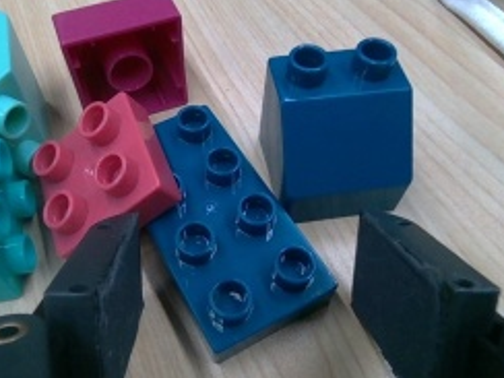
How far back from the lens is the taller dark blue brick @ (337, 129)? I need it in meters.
0.105 m
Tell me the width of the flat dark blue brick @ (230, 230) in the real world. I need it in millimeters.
28 mm
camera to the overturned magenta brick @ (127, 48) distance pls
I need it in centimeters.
12.0 cm
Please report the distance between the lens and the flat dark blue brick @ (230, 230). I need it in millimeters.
106 mm
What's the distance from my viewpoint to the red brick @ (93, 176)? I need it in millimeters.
102 mm
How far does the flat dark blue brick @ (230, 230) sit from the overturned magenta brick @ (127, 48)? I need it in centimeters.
5.7 cm
